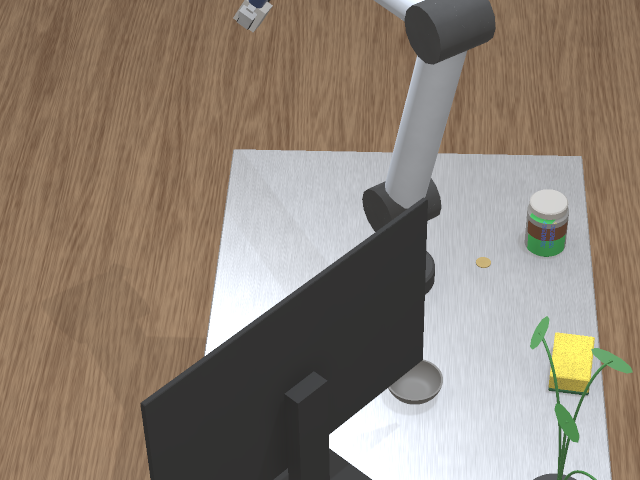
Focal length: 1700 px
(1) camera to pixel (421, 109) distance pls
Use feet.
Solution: Looks like 8.0 ft.
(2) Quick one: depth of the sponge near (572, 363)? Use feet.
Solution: The camera is 8.5 ft from the sponge near (572, 363).
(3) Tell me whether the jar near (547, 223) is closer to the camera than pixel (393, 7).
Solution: nope
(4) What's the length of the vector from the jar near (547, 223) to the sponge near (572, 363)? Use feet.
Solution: That's roughly 0.9 ft.
